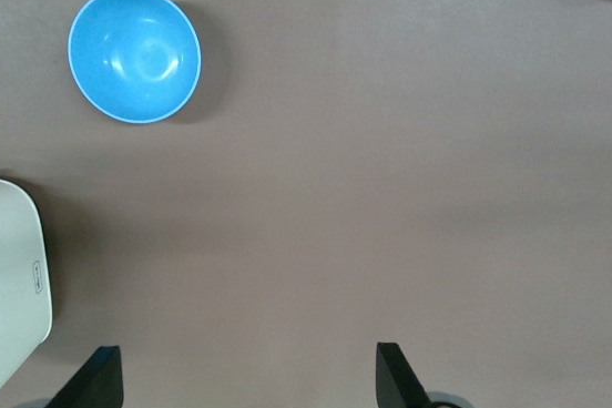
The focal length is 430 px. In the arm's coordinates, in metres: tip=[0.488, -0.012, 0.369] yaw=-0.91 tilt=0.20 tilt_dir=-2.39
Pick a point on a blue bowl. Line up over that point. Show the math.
Blue bowl: pixel (133, 43)
Spot straight below the gripper: (263, 152)
Offset right in the image ≈ -0.141 m
Offset up in the image ≈ 0.128 m
Image right, in the arm's axes = (cos(yaw), sin(yaw)) = (cos(-0.91), sin(-0.91)) = (0.614, -0.790)
Image up, in the arm's axes = (-sin(yaw), cos(yaw)) = (0.790, 0.614)
Move = offset right · image right + offset up · image up = -0.141 · (0.614, -0.790) + 0.128 · (0.790, 0.614) = (0.015, 0.190) m
Target = tip + move = (0.488, -0.012) + (0.015, 0.190) = (0.503, 0.178) m
Distance to move = √(0.015² + 0.190²) = 0.191 m
Lined up before the move (within 0.02 m)? 0.191 ≥ 0.02, so no
